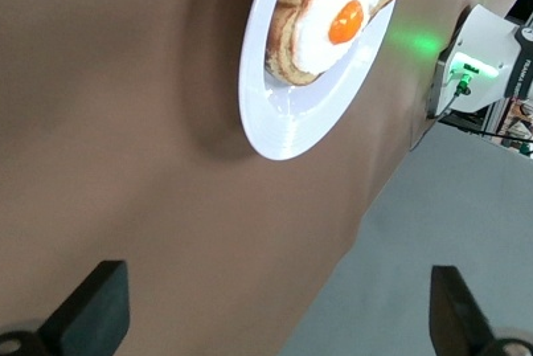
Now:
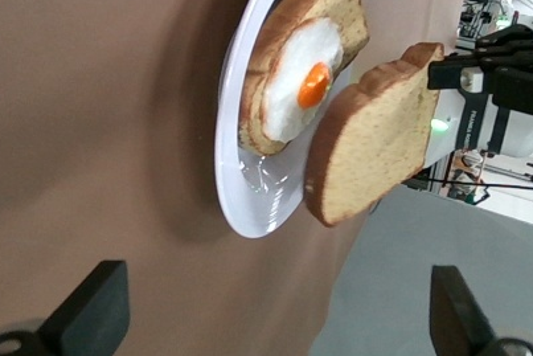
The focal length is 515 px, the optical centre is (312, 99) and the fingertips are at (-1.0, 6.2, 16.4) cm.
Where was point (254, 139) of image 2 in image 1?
[284, 68]
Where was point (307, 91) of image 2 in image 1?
[339, 28]
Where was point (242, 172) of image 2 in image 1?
[269, 99]
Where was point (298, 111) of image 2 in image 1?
[328, 46]
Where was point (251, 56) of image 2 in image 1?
out of view
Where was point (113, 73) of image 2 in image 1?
out of view
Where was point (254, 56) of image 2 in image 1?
out of view
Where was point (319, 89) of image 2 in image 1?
[351, 26]
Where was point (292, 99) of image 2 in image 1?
[323, 34]
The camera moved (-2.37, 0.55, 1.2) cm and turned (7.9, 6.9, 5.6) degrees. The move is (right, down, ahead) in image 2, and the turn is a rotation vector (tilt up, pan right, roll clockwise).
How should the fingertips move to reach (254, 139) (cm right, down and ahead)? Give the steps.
Same point in image 1: (284, 68)
Lens distortion: small
Without the rotation = (284, 68) rotated by (-7.9, -6.9, -5.6) degrees = (222, 145)
Disparity in x = 222 - 254 = -32 px
Pixels from centre = 222 - 312 = -90 px
Depth = (focal length × move right - pixels from centre × move ahead) / disparity = (515 × (-2.37) - (-90) × 1.2) / (-32) = (-1220.55 - (-108)) / (-32) = -1112.55 / (-32) = 34.8 cm
Right of the camera = (x - centre x) × depth / focal length = (254 - 312) × 34.8 / 515 = -3.9 cm
Down from the camera = (y - centre y) × depth / focal length = (139 - 99) × 34.8 / 515 = 2.7 cm
From the fingertips = (right, down, depth) - fingertips = (-3.9, 2.7, 34.8) - (-1.0, 6.2, 16.4) = (-2.9, -3.5, 18.4) cm
Is that point where the fingertips would close? no
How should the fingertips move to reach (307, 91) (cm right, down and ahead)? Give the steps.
Same point in image 1: (339, 28)
Lens distortion: small
Without the rotation = (339, 28) rotated by (-7.9, -6.9, -5.6) degrees = (273, 100)
Disparity in x = 273 - 307 = -34 px
Pixels from centre = 273 - 312 = -39 px
Depth = (focal length × move right - pixels from centre × move ahead) / disparity = (515 × (-2.37) - (-39) × 1.2) / (-34) = (-1220.55 - (-46.8)) / (-34) = -1173.75 / (-34) = 34.5 cm
Right of the camera = (x - centre x) × depth / focal length = (307 - 312) × 34.5 / 515 = -0.3 cm
Down from the camera = (y - centre y) × depth / focal length = (91 - 99) × 34.5 / 515 = -0.5 cm
From the fingertips = (right, down, depth) - fingertips = (-0.3, -0.5, 34.5) - (-1.0, 6.2, 16.4) = (0.7, -6.7, 18.1) cm
Is that point where the fingertips would close? no
